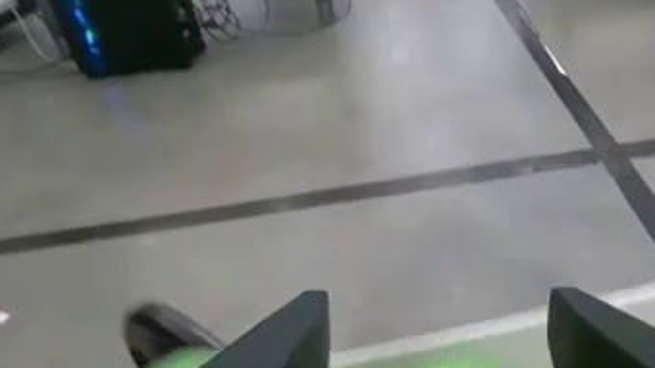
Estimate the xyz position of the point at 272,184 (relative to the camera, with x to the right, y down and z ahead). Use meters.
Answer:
(-0.155, 0.001, 1.848)

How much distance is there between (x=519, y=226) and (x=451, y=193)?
0.729 feet

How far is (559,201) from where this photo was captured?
1.59 m

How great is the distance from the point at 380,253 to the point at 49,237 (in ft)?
3.10

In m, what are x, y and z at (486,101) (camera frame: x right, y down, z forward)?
(0.534, -0.277, 2.055)

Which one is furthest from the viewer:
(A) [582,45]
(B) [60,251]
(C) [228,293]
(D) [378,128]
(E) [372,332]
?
(A) [582,45]

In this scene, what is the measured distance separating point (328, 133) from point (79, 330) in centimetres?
93.5

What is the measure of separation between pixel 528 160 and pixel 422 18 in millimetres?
1149

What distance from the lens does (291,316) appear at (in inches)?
3.63

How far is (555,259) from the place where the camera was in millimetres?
1422

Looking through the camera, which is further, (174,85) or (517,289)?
(174,85)

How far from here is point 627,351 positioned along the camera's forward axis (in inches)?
2.94

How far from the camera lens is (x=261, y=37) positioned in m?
2.77

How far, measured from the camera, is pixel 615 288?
1.32 meters

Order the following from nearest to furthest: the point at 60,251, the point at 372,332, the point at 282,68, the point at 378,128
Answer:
the point at 372,332, the point at 60,251, the point at 378,128, the point at 282,68

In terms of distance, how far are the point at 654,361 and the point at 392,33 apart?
261.8 cm

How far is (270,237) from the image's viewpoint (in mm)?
1653

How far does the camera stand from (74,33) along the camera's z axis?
8.330ft

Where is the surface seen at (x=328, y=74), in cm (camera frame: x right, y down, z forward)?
(1.0, -41.3, 238.2)

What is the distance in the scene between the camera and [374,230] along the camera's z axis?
63.48 inches

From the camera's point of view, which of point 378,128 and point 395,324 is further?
point 378,128

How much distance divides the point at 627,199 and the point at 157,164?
1.40m

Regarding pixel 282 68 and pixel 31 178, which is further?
pixel 282 68
